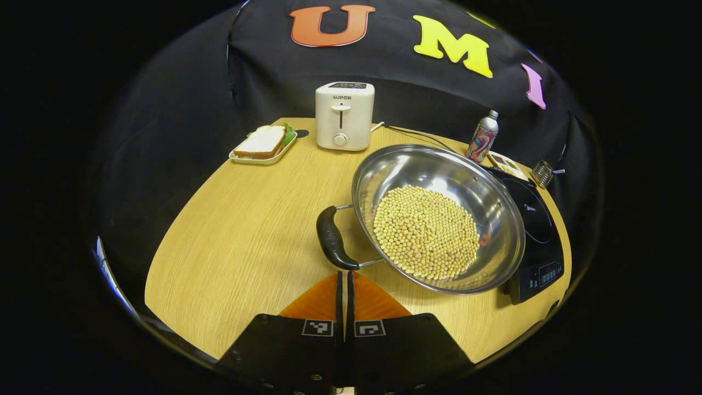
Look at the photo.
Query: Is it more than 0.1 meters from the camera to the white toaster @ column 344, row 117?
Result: yep
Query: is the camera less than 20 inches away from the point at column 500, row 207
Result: yep
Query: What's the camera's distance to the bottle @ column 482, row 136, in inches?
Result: ~13 inches
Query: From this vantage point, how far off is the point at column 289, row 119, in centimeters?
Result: ~52 centimeters
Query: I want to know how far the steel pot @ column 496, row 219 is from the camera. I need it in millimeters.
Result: ~225 millimeters
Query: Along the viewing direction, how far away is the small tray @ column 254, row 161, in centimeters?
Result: ~32 centimeters
